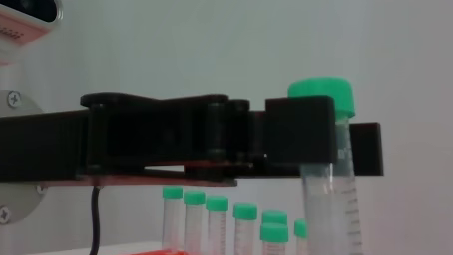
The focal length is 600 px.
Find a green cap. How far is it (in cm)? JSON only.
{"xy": [273, 232], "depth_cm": 52.7}
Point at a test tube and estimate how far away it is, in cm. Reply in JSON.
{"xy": [244, 212], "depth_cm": 55.8}
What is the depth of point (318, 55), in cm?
64.1
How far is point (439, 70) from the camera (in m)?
0.55
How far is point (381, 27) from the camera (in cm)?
59.0
